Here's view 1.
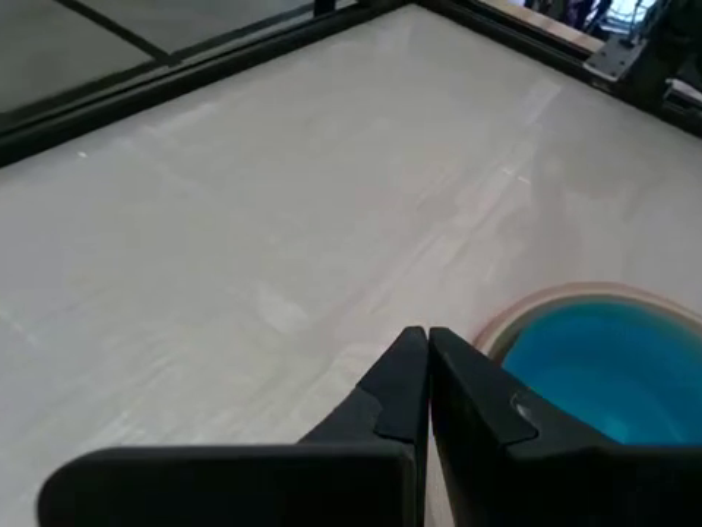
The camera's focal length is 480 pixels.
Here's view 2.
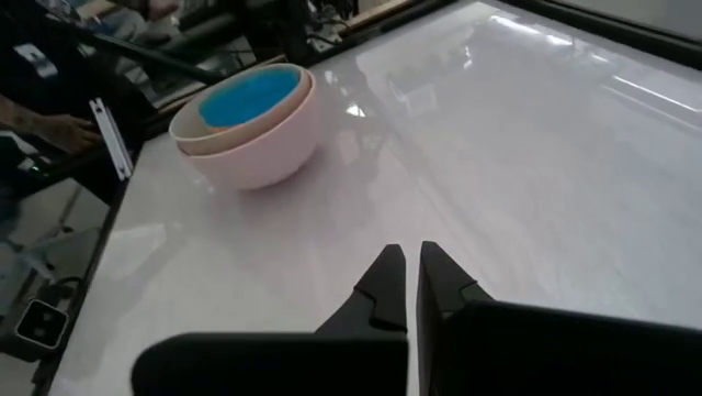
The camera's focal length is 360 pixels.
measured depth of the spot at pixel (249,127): 382 millimetres
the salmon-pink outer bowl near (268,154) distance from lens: 396 millimetres
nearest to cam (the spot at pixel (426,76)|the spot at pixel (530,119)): the spot at pixel (530,119)
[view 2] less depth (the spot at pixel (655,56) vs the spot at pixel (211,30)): the spot at pixel (655,56)
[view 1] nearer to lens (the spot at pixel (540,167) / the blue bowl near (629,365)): the blue bowl near (629,365)
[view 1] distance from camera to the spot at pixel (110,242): 348 millimetres
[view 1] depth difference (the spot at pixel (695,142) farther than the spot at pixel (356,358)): 277 millimetres
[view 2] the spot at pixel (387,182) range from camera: 397 millimetres
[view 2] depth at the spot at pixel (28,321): 358 millimetres
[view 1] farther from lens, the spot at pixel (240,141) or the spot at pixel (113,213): the spot at pixel (240,141)
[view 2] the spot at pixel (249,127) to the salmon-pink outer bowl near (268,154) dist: 35 millimetres
